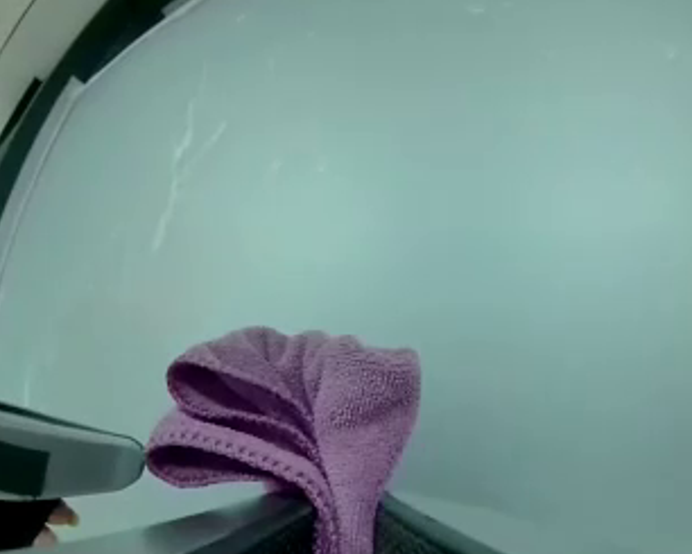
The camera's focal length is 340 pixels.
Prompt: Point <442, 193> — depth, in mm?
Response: Roughly 229 millimetres from the viewpoint.

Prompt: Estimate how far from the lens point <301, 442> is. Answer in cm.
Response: Approximately 9 centimetres.

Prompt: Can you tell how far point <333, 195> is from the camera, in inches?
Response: Point <333, 195> sits about 11 inches away.

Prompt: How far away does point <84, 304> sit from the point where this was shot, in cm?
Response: 39 centimetres or so.

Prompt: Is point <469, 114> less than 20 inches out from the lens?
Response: yep

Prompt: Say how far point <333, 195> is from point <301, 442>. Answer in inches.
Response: It comes to 8 inches.

